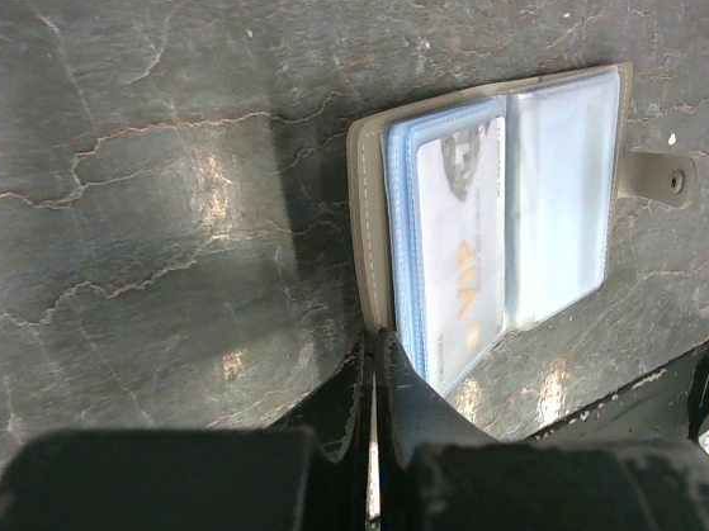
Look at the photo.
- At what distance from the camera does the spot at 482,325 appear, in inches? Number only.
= 7.4
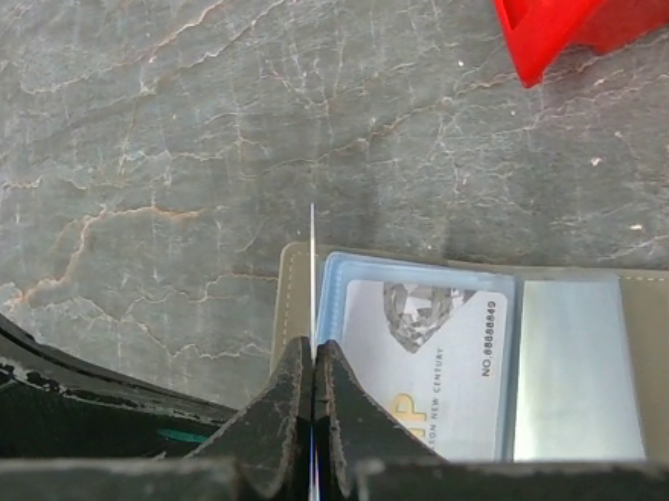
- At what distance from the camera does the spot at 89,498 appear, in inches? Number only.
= 1.3
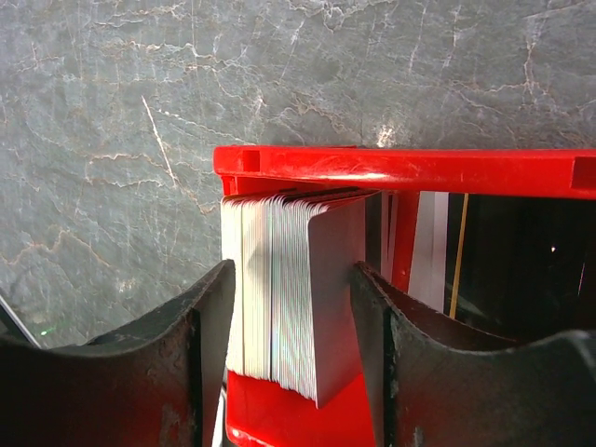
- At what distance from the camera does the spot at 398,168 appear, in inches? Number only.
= 3.8
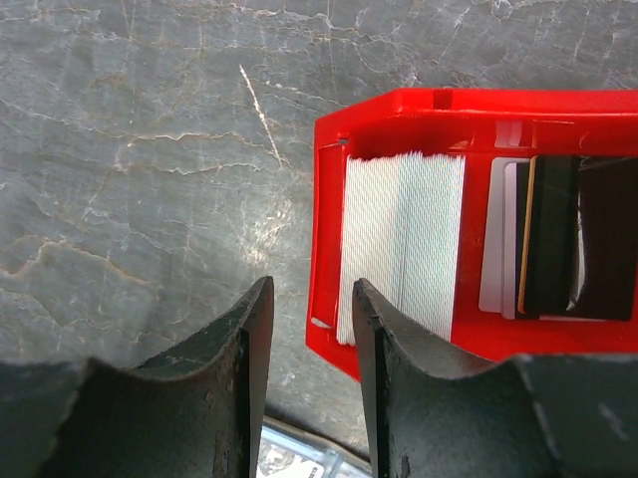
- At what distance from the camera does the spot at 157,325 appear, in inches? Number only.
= 10.1
